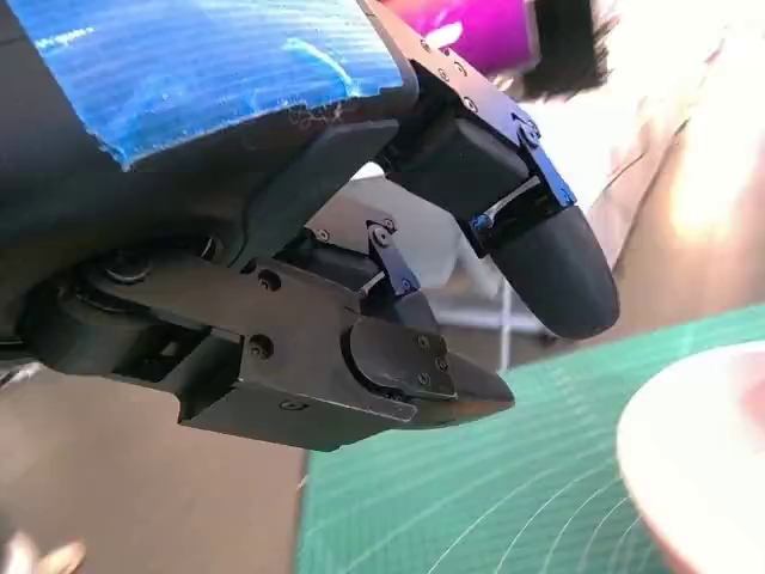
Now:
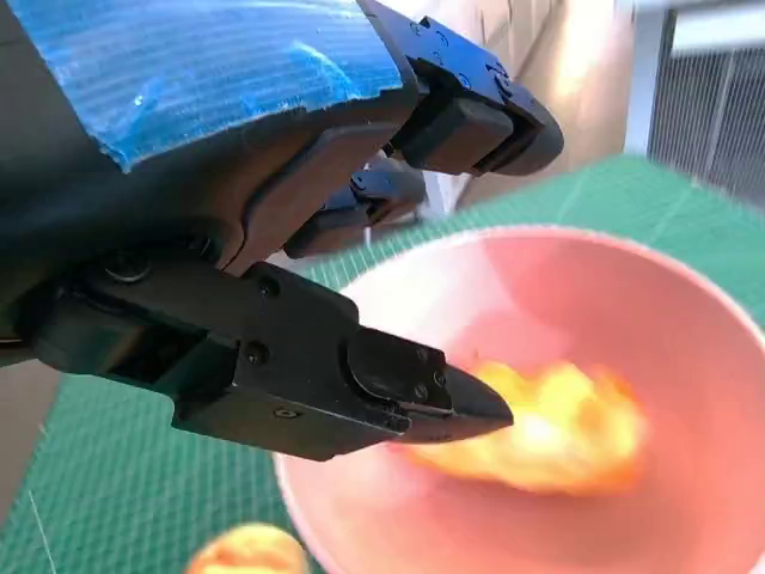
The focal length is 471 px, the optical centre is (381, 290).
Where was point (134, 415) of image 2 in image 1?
[386, 480]
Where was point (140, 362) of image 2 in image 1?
on the gripper
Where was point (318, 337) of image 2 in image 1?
on the gripper
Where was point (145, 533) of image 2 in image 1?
out of view
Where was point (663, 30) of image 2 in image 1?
out of view
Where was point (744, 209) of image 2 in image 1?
out of view
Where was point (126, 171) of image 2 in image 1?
on the gripper
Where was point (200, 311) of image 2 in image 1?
on the gripper
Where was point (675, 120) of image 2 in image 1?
out of view
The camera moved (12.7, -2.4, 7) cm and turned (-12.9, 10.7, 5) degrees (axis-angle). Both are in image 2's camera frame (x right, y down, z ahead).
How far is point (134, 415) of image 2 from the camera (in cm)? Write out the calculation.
Match in image 1: (386, 480)
Lens distortion: small
With the camera's turn undone = (386, 480) rotated by (12.9, -10.7, -5) degrees = (311, 369)
Parallax in x = 311 - 134 = 177 px
Pixels from centre = 311 - 381 = -70 px
Depth = (focal length * move right - pixels from centre * move ahead) / parallax = (471 * 12.7 - (-70) * 7) / 177 = (5981.7 - (-490)) / 177 = 6471.7 / 177 = 36.6 cm
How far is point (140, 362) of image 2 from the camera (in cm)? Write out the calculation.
Match in image 1: it moves with the camera, so can't triangulate
Depth by eye ~ 7.1 cm
